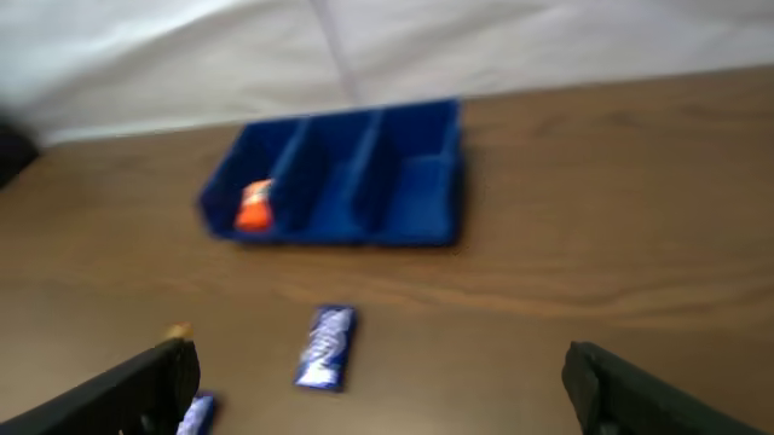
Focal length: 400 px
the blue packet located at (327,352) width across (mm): 37
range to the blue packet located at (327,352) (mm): 348
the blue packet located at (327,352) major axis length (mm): 73
